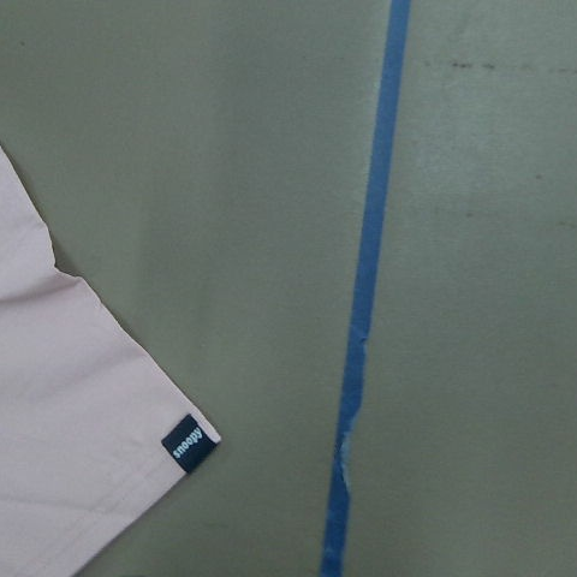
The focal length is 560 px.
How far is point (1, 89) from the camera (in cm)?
31.7
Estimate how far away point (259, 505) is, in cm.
25.7
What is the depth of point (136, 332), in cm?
28.1
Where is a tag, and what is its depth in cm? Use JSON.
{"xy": [188, 444], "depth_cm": 26.6}
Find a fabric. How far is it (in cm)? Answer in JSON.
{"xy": [28, 414], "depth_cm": 27.9}
